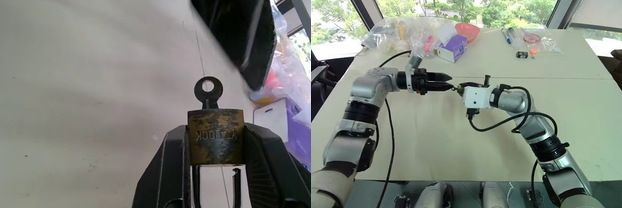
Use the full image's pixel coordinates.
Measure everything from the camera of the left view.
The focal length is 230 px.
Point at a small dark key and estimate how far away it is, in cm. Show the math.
Pixel: (207, 93)
Edges: (194, 92), (222, 92)
Span in the image = 222 - 194 = 28 px
True span ≈ 1.4 cm
Depth = focal length × true span / span in the image = 230 × 1.4 / 28 = 11.5 cm
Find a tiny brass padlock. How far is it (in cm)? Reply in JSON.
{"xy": [214, 137], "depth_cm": 9.2}
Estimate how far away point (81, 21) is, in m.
0.213
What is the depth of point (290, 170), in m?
0.063
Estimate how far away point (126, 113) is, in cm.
20.6
